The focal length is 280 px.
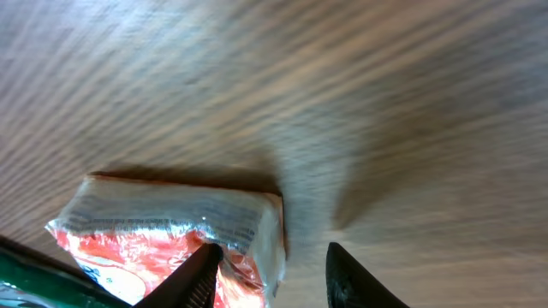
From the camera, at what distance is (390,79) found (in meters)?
0.059

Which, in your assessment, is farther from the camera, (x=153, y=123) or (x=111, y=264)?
(x=111, y=264)

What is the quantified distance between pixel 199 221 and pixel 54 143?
5.7 cm

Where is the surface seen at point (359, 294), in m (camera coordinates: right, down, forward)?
(0.020, 0.031, 0.061)

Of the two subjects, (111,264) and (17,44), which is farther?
(111,264)

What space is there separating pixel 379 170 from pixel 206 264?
55mm

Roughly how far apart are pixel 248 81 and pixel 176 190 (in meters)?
0.050

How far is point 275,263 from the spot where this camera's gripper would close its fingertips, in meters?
0.005

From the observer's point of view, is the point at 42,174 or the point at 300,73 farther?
the point at 42,174

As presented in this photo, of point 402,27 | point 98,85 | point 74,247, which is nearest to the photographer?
point 402,27

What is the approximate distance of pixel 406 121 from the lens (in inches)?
2.55

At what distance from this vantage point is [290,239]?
0.109 m

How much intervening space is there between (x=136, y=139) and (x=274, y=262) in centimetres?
6.1

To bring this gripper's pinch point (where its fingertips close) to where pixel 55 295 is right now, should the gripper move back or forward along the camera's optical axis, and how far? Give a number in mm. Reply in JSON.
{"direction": "forward", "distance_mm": 84}

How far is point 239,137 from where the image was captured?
7.7cm

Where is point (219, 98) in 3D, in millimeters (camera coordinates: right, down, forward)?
(-13, -14, 69)

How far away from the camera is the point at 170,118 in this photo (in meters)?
0.076

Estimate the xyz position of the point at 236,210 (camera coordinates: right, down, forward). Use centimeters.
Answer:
(-1.1, 1.8, 8.7)

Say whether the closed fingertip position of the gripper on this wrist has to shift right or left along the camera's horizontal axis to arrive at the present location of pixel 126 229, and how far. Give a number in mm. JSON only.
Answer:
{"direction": "left", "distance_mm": 47}

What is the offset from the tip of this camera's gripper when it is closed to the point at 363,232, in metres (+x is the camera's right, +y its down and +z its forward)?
(0.033, -0.007, 0.003)

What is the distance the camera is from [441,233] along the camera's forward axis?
0.299 ft

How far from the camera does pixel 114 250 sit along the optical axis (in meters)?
0.096

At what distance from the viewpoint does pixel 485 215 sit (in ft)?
0.268

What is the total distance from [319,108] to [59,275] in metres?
0.210

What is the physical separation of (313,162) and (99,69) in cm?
6.1

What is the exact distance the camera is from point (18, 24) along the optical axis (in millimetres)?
65

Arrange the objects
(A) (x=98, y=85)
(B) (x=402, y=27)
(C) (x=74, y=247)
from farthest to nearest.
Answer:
(C) (x=74, y=247), (A) (x=98, y=85), (B) (x=402, y=27)
